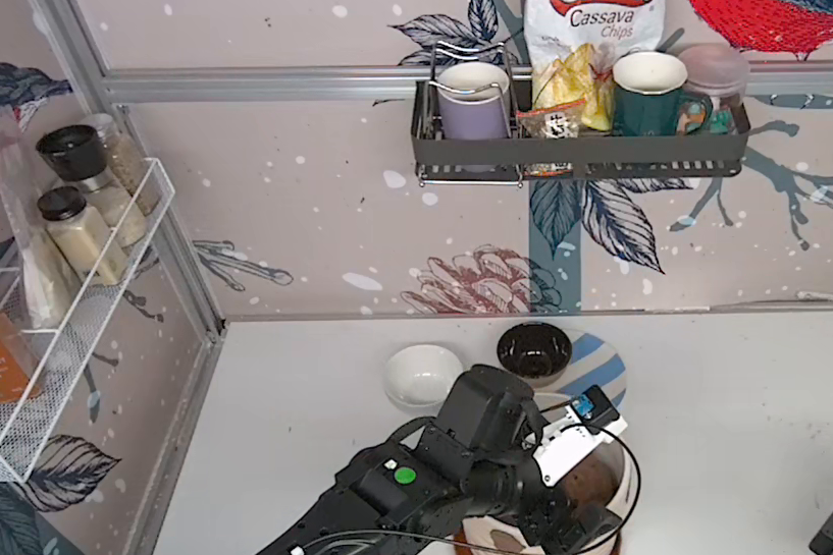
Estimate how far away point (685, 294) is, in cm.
126.5
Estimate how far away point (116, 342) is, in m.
1.016
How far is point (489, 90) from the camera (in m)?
0.807
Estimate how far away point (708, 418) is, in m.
1.108
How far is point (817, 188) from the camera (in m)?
1.147
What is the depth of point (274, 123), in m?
1.037
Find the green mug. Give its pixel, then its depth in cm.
(646, 96), 81.1 cm
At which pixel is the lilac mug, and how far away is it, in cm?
(475, 99), 81.4 cm
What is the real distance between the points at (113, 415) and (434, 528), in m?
0.680
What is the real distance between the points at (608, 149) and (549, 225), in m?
0.293
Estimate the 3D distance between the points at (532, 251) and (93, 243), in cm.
63.7
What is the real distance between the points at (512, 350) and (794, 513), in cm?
45.8
